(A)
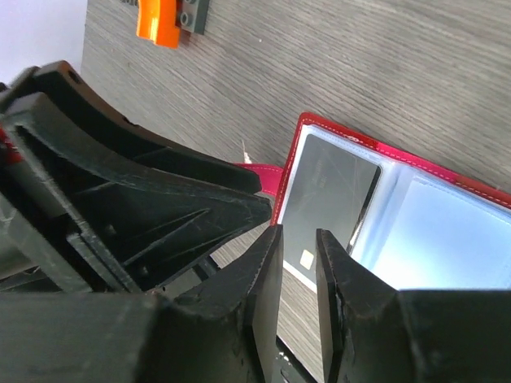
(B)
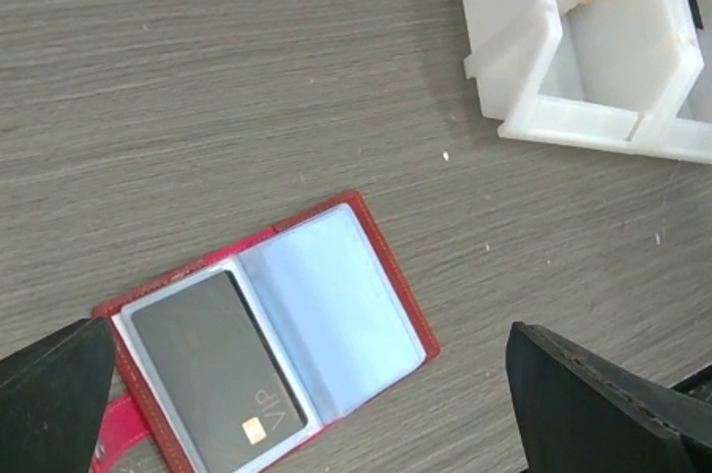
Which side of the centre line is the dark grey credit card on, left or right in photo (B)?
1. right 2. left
2. left
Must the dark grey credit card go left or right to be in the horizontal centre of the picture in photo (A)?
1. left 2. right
1. left
